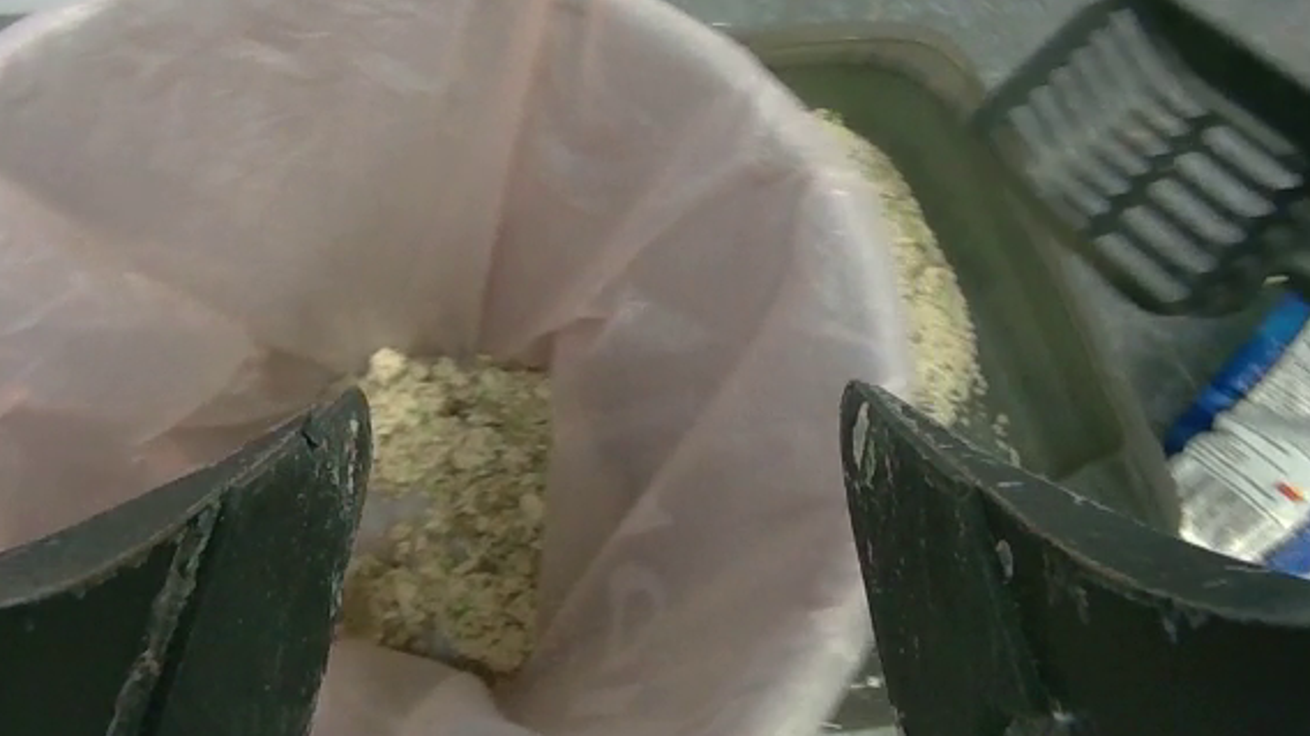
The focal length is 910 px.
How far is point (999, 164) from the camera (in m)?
0.334
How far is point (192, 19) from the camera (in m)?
0.246
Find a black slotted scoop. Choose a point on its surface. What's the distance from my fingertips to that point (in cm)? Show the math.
Where the fingertips would meet: pixel (601, 413), depth ≈ 14.9 cm
Black slotted scoop: pixel (1172, 153), depth ≈ 34.0 cm
Ahead = object depth - fingertip depth = 34.0 - 14.9 = 19.1 cm
Right of the fingertips ≈ 21.4 cm
Down from the fingertips ≈ -7.3 cm
Straight-line distance = √(ahead² + right² + down²) = √(19.1² + 21.4² + (-7.3)²) = 29.6 cm
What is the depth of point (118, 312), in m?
0.226
